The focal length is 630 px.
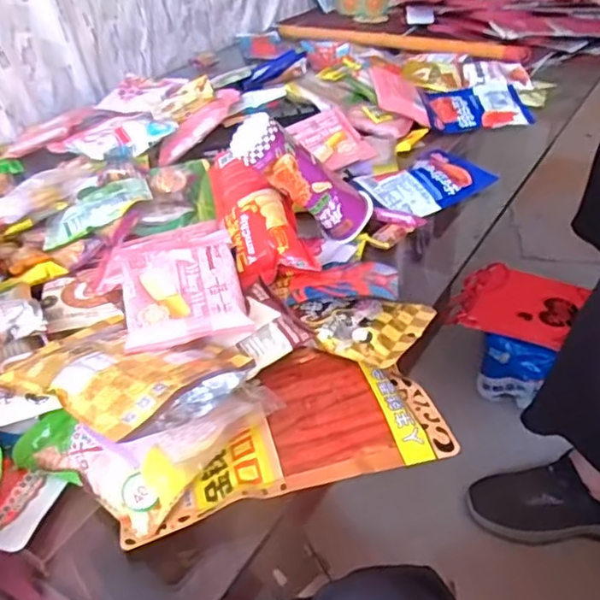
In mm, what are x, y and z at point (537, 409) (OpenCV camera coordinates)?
(310, 144, 821)

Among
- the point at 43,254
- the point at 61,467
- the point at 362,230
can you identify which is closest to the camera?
the point at 61,467

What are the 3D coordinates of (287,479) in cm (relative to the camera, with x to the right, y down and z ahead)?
(-0.9, 13.5, 47.1)

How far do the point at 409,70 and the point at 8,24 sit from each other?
648mm

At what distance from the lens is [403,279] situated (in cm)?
118.2

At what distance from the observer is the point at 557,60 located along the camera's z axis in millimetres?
1085

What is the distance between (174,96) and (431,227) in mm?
527

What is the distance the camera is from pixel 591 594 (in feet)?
2.803

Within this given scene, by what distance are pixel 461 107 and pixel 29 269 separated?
0.675m

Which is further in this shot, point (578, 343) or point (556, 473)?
point (556, 473)

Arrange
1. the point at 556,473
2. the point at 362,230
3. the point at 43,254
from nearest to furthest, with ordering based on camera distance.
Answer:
the point at 43,254
the point at 362,230
the point at 556,473

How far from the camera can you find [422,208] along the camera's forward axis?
787 millimetres

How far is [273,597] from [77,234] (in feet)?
1.684

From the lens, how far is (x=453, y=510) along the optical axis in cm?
92.4

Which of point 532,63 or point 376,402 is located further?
point 532,63

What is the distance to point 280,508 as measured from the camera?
81.1cm

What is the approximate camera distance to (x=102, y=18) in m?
1.075

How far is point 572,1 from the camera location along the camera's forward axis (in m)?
1.072

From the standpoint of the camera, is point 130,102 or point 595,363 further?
point 130,102

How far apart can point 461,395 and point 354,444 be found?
0.636 meters

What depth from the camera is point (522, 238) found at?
145.5 cm

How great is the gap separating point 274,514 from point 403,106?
0.621 meters

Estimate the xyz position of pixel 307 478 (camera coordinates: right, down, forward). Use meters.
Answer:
(0.005, 0.135, 0.474)
